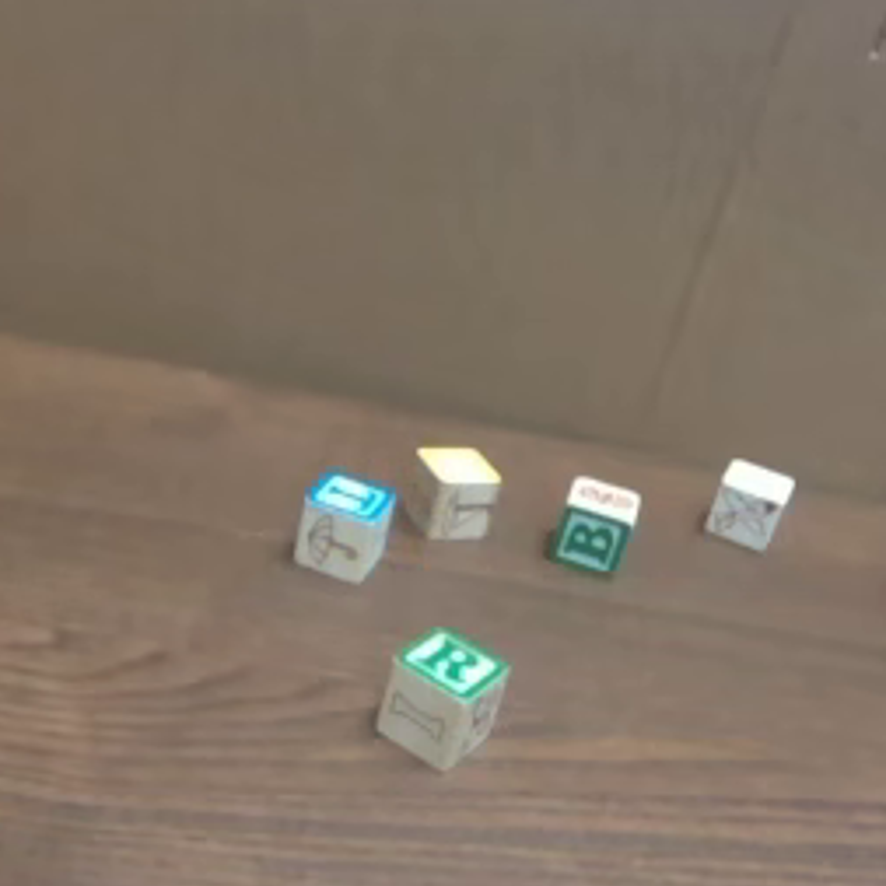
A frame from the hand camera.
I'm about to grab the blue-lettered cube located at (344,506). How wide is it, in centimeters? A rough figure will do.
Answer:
Something like 3cm.
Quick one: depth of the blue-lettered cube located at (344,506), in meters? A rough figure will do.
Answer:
Roughly 0.45m from the viewpoint.
